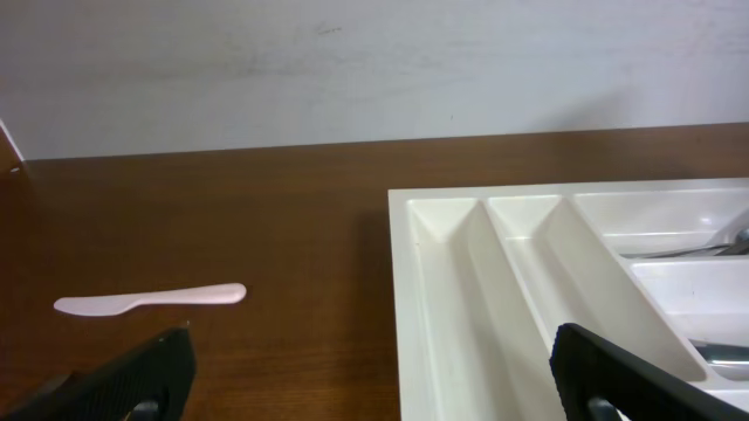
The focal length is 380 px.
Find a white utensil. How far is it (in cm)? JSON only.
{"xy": [227, 292], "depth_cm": 34.0}
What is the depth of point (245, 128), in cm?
59.8
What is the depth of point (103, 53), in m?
0.53
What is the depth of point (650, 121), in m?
0.62
